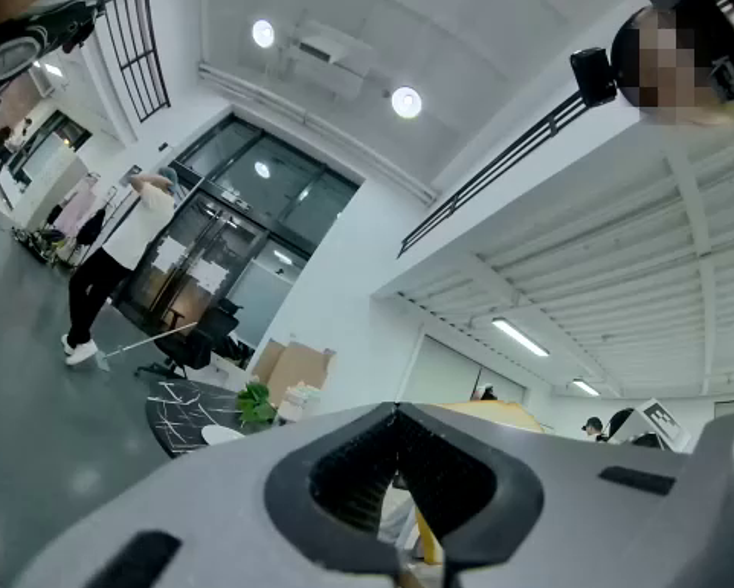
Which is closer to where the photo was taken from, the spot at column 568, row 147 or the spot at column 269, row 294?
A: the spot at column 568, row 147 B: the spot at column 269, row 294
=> A
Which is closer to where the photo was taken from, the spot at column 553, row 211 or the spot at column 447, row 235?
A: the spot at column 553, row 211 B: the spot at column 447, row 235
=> A
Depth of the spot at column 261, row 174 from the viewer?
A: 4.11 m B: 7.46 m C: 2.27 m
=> A
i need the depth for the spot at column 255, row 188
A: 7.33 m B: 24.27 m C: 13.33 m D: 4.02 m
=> D
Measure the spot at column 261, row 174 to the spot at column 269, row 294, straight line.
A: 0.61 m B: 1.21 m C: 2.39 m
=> C
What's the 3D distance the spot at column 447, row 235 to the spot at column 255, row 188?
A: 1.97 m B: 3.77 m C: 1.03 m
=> B
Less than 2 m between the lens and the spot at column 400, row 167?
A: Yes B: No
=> B
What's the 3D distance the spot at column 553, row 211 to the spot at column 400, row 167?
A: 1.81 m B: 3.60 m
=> B
